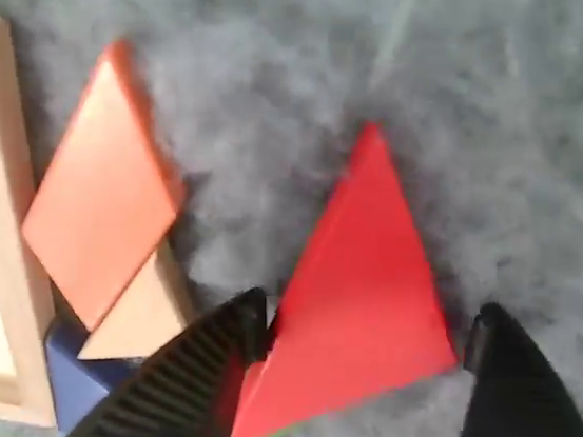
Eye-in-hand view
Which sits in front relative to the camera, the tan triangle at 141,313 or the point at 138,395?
point at 138,395
